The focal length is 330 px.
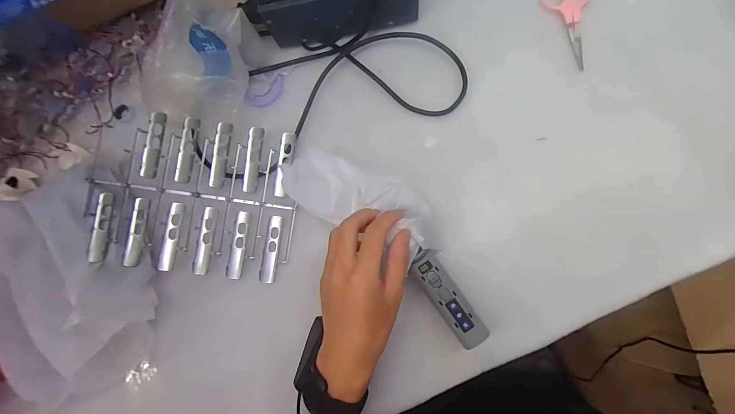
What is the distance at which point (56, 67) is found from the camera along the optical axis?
1.530ft

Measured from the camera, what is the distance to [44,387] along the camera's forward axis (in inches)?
12.62

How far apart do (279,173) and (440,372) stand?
0.28 m

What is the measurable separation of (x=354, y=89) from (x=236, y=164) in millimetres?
169

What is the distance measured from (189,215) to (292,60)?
0.23 metres

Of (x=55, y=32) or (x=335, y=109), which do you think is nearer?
(x=335, y=109)

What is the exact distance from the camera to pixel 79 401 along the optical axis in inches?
13.83

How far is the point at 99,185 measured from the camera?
38.5cm

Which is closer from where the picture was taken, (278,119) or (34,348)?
(34,348)

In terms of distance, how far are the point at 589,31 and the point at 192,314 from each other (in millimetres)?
563

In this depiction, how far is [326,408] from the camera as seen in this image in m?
0.27

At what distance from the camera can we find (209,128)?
1.268ft

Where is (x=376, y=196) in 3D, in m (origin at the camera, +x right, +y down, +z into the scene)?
(0.009, -0.010, 0.328)

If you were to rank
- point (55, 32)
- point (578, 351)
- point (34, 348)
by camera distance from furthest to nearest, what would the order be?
1. point (578, 351)
2. point (55, 32)
3. point (34, 348)

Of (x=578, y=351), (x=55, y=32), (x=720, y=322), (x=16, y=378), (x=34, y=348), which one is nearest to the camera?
(x=34, y=348)

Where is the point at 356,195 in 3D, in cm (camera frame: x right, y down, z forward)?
(-1.1, -1.2, 33.8)

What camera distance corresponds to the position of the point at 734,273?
368 millimetres

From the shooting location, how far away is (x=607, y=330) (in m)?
0.62

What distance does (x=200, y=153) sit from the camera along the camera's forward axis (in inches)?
15.29

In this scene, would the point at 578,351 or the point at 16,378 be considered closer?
the point at 16,378

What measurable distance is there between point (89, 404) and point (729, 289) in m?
0.73

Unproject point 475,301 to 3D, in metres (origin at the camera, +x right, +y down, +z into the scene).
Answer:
(0.111, 0.098, 0.337)

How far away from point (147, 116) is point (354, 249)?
1.026 feet
